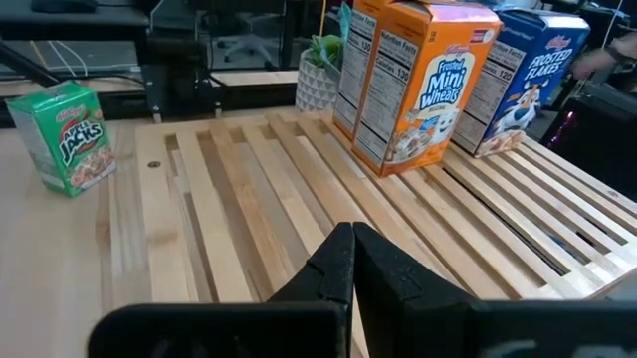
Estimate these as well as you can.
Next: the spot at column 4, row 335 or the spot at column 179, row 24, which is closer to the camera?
the spot at column 4, row 335
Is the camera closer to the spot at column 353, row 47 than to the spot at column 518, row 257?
nope
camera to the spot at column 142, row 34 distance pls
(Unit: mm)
approximately 816 mm
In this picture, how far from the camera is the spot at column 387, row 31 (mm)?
approximately 234 mm
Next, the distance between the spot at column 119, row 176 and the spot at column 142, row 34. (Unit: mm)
approximately 539 mm
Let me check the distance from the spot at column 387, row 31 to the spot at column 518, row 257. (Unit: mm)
approximately 185 mm
